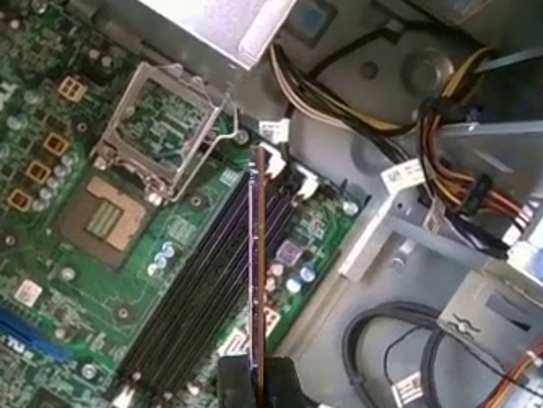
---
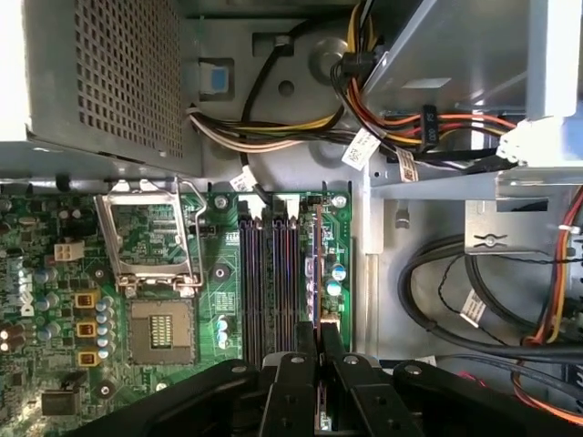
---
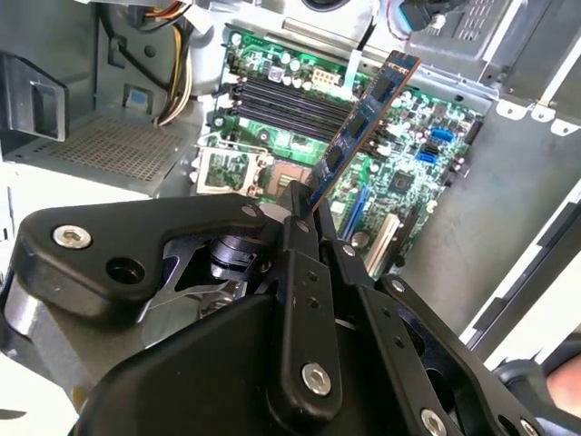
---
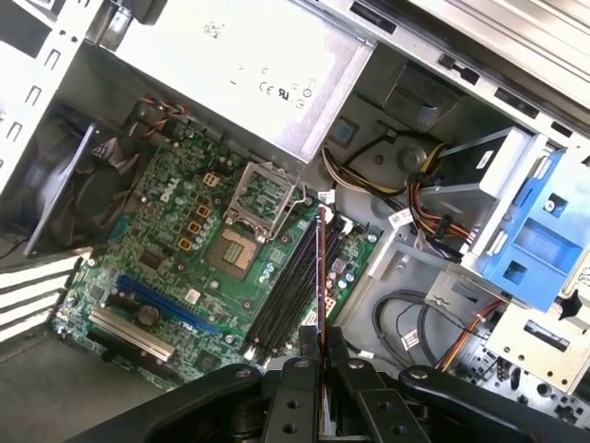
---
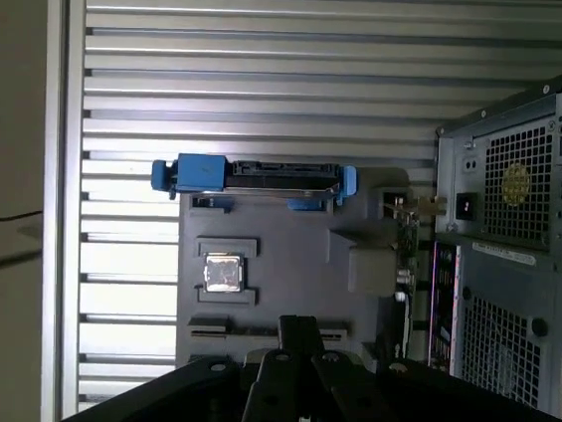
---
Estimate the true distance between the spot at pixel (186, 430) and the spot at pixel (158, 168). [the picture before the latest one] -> 30.1 cm.
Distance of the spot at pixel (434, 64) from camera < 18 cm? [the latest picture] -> No.
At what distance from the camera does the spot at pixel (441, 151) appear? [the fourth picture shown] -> 31.6 cm.
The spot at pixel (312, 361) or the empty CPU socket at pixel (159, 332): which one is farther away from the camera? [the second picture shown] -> The empty CPU socket at pixel (159, 332).
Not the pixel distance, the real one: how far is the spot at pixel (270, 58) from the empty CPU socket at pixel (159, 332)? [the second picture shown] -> 18.3 cm.
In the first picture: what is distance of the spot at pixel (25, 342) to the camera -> 34.2 cm.
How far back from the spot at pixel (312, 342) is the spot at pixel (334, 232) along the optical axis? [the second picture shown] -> 8.0 cm.
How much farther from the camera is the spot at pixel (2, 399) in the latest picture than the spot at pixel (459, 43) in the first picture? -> 82.3 cm.
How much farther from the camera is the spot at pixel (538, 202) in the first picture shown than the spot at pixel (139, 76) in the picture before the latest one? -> 9.7 cm.
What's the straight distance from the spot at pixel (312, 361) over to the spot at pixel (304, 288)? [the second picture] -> 9.9 cm.
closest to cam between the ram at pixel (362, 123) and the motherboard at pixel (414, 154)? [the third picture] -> The ram.
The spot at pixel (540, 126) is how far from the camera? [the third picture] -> 27.0 cm.
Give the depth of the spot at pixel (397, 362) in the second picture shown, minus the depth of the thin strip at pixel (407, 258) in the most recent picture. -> -7.7 cm.
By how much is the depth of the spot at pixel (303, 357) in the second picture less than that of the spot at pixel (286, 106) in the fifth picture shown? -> 25.2 cm.
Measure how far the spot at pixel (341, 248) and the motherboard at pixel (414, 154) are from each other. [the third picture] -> 25.9 cm.
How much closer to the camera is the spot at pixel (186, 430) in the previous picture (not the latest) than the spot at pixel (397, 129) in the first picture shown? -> 25.9 cm.
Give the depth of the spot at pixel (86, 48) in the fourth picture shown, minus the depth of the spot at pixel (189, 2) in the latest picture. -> -17.1 cm.
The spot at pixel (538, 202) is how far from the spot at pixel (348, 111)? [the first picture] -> 10.5 cm.
